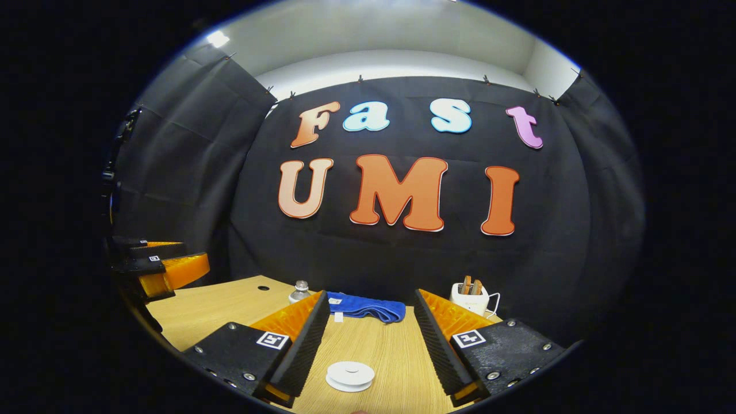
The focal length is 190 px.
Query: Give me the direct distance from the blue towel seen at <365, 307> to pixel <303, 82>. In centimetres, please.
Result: 200.7 cm
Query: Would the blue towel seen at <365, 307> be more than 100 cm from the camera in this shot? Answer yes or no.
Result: No
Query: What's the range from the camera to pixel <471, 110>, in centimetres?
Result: 70.2 cm
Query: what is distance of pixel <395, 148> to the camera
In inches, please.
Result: 30.5 in
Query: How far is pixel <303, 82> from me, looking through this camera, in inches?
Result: 48.3 in
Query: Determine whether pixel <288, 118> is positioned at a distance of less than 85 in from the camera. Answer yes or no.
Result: Yes
